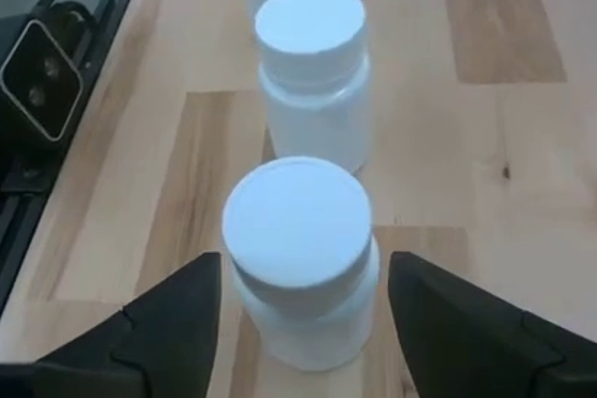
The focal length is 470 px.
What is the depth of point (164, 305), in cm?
7.6
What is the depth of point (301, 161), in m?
0.12
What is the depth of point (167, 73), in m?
0.25
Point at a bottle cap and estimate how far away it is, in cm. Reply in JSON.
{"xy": [310, 23], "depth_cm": 14.7}
